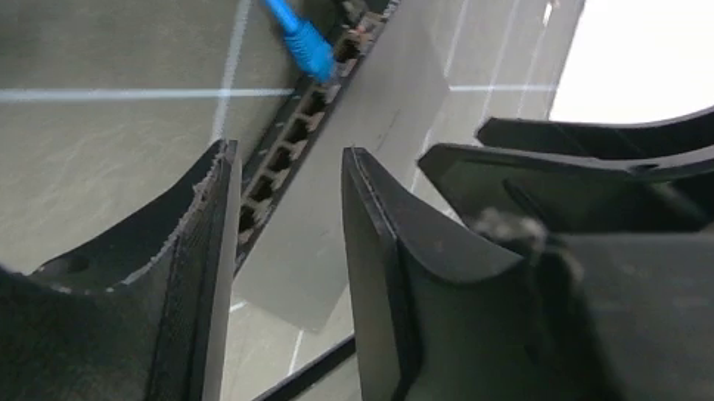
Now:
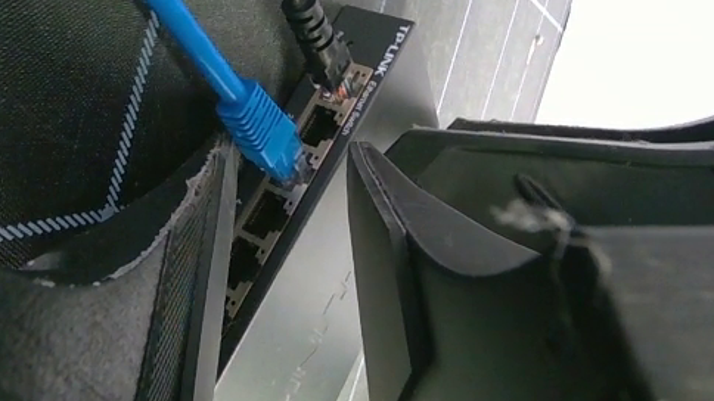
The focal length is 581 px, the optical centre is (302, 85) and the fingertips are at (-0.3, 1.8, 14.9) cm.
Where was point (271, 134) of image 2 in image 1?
[316, 51]
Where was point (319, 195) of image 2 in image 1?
[347, 94]
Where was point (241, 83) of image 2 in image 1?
[297, 20]
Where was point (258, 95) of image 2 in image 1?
[308, 27]
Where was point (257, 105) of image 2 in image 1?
[307, 34]
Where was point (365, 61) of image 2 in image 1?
[375, 9]
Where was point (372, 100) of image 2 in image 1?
[381, 35]
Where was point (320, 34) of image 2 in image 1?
out of view
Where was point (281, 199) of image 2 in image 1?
[321, 95]
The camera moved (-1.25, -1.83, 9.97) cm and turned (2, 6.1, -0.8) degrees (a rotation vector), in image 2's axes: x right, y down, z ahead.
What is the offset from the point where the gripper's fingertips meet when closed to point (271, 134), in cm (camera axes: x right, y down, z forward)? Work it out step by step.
Match in image 1: (316, 51)
Lens distortion: small
Without the rotation = (316, 51) rotated by (-2, -6.1, 0.8) degrees = (254, 71)
Parallax in y = 71 - 134 = -63 px
Pixels from centre = 71 - 85 = -14 px
Depth = (focal length · move down - pixels from centre · move ahead) / parallax = (581 · (-1.83) - (-14) · 9.97) / (-63) = (-1063.23 - (-139.58)) / (-63) = -923.65 / (-63) = 14.7 cm
Right of the camera = (x - centre x) · depth / focal length = (271 - 302) · 14.7 / 581 = -0.8 cm
Down from the camera = (y - centre y) · depth / focal length = (134 - 85) · 14.7 / 581 = 1.2 cm
Offset = (right, down, depth) - fingertips = (-0.8, 1.2, 14.7) - (-0.3, 1.8, 14.9) = (-0.5, -0.6, -0.2) cm
Between the fingers? yes
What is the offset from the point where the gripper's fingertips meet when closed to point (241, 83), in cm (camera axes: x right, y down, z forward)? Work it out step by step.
Match in image 1: (297, 20)
Lens distortion: small
Without the rotation = (297, 20) rotated by (-2, -6.1, 0.8) degrees = (236, 40)
Parallax in y = 40 - 83 = -43 px
Pixels from centre = 40 - 85 = -45 px
Depth = (focal length · move down - pixels from centre · move ahead) / parallax = (581 · (-1.83) - (-45) · 9.97) / (-43) = (-1063.23 - (-448.65)) / (-43) = -614.58 / (-43) = 14.3 cm
Right of the camera = (x - centre x) · depth / focal length = (241 - 302) · 14.3 / 581 = -1.5 cm
Down from the camera = (y - centre y) · depth / focal length = (83 - 85) · 14.3 / 581 = 0.0 cm
Offset = (right, down, depth) - fingertips = (-1.5, 0.0, 14.3) - (-0.3, 1.8, 14.9) = (-1.2, -1.8, -0.6) cm
Between the fingers? maybe
